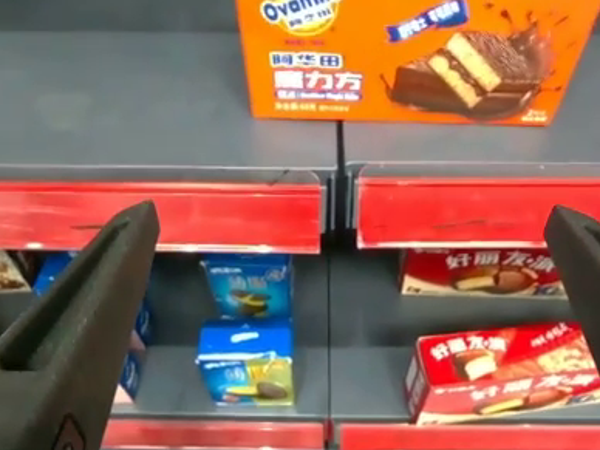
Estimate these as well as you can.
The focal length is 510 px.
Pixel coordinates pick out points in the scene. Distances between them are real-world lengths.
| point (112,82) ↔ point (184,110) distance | 0.059 metres |
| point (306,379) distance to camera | 0.632 metres |
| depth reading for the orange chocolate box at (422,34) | 0.272 metres |
